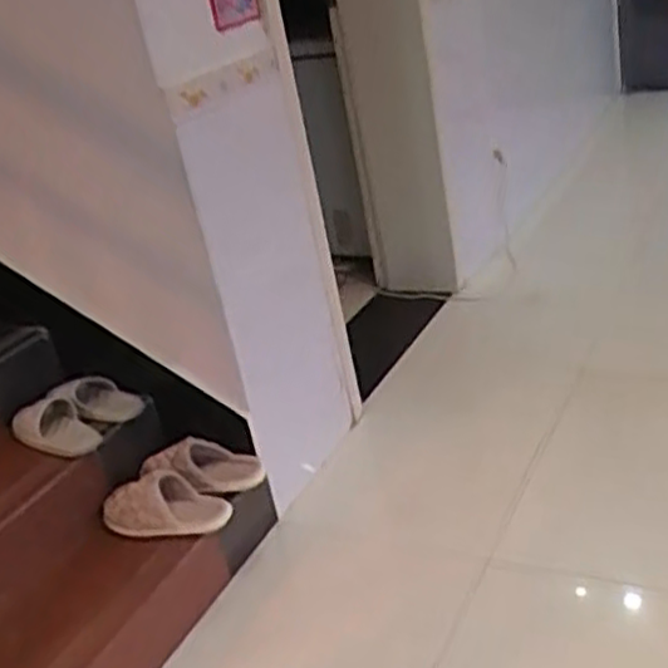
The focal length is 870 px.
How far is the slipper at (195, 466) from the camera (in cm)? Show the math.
Opposite edges: (157, 452), (261, 482)
Physical size across the view ≈ 23.6 cm
Apparent size = sqrt((261 - 157)^2 + (482 - 452)^2) = 108 px
Distance = focal length * physical size / apparent size = 870 * 23.6 / 108 = 190.1 cm
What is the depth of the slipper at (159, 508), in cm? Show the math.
Opposite edges: (102, 513), (232, 505)
Physical size across the view ≈ 27.3 cm
Apparent size = sqrt((232 - 102)^2 + (513 - 505)^2) = 130 px
Distance = focal length * physical size / apparent size = 870 * 27.3 / 130 = 182.7 cm
